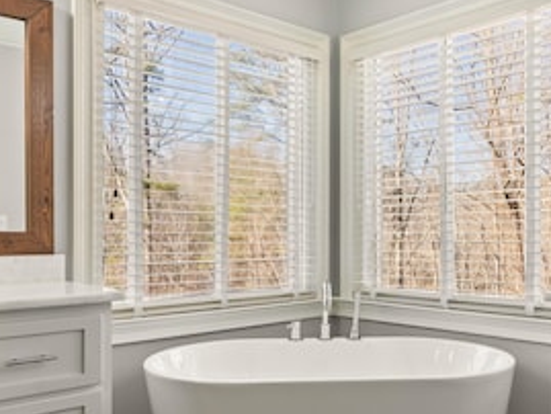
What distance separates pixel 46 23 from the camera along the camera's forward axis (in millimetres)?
2588

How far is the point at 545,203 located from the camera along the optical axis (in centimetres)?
261

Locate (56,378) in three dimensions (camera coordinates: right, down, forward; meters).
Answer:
(-0.67, 0.53, 1.98)

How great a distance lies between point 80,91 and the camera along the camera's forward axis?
2.67m

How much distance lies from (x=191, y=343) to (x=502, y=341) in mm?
1419

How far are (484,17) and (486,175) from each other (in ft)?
2.32

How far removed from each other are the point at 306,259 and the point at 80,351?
1.61 metres

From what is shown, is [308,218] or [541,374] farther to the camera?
[308,218]

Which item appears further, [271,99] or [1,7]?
[271,99]

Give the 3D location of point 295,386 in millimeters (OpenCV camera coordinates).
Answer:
(74, 596, 2064)

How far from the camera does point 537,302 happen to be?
8.57 feet

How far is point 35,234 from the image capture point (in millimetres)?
2515

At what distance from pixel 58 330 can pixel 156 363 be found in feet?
1.82

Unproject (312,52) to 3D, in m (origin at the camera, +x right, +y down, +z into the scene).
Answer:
(0.21, -0.82, 3.47)

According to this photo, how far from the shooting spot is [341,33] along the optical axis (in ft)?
11.8

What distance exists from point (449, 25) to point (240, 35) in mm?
1011

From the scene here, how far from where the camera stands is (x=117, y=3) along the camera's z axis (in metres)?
2.80

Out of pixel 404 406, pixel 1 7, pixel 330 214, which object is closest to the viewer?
pixel 404 406

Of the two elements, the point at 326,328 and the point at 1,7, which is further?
the point at 326,328

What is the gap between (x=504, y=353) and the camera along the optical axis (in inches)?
96.9

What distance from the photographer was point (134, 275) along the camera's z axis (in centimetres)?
281

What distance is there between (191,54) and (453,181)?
1.37 metres

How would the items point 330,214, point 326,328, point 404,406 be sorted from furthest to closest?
point 330,214
point 326,328
point 404,406
